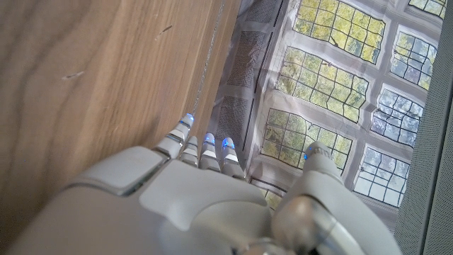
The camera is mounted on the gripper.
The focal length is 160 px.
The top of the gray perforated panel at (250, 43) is 106mm above the tabletop.
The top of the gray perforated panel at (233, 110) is 120mm above the tabletop.
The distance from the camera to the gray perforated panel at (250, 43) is 593mm.
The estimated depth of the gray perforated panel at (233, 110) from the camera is 591mm.
